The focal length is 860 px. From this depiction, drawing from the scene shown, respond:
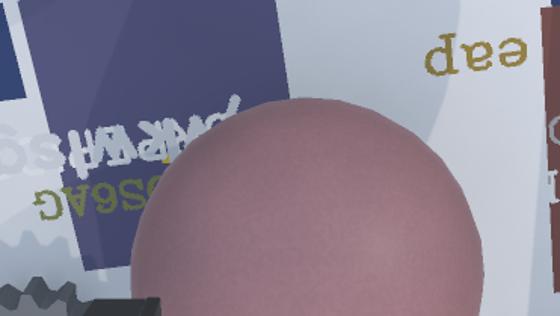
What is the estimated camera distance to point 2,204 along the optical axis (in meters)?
0.201

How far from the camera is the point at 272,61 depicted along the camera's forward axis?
0.612ft

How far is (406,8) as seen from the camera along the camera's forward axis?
0.181 metres

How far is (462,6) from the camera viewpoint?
181 millimetres

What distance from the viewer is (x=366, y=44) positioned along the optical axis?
18.4cm

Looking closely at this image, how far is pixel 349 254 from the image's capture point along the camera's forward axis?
0.134m

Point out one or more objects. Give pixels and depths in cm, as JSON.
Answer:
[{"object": "ball", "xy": [310, 260], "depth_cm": 13.4}]

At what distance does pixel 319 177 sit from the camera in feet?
0.456
